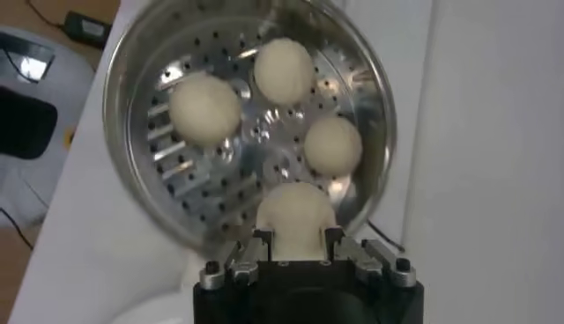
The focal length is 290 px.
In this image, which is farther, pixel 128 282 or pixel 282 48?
pixel 128 282

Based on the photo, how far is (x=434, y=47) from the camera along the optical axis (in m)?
0.640

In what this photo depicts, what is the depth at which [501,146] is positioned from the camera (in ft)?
1.604

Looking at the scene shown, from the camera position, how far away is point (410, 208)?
0.576m

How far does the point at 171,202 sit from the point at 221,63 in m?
0.174

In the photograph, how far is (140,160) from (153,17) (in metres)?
0.138

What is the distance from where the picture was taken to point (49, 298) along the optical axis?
1.296ft

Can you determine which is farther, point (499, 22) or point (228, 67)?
point (499, 22)

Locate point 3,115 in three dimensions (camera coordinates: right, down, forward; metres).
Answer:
(-0.726, -0.133, 0.746)

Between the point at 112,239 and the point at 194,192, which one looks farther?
the point at 112,239

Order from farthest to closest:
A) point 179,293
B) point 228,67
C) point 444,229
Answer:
point 444,229 → point 179,293 → point 228,67

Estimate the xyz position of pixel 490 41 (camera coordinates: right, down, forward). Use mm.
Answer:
(393, -239, 546)

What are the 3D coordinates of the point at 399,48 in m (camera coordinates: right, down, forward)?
(0.246, -0.252, 0.615)

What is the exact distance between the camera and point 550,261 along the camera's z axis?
0.426 metres

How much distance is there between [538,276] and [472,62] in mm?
390

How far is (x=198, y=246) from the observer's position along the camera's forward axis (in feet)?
0.895

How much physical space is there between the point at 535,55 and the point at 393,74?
0.768 ft

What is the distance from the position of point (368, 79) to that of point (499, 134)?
0.310 m

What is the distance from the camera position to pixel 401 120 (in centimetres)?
59.6

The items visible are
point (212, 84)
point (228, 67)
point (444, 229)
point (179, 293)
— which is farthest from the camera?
point (444, 229)

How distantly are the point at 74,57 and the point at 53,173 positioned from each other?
0.352 m

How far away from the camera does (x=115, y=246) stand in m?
0.426

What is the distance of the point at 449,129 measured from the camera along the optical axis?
562 mm
